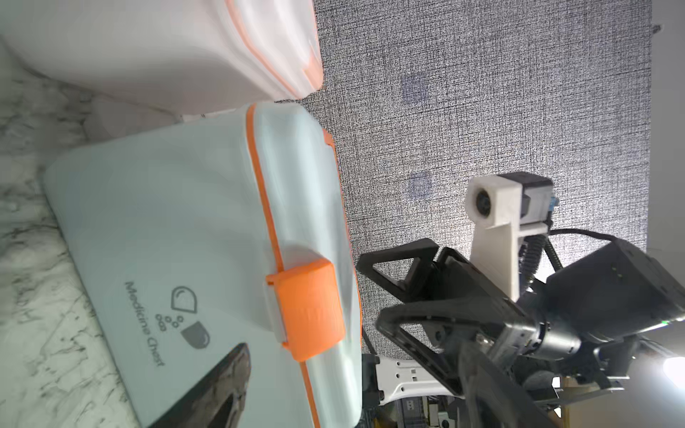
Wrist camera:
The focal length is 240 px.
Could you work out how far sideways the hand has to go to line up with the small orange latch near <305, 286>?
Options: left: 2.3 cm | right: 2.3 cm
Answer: left: 2.3 cm
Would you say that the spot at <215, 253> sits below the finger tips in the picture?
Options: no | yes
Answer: no
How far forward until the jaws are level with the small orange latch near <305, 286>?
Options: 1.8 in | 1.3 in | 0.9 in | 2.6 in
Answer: 1.3 in
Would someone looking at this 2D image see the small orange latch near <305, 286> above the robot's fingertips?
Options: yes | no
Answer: yes
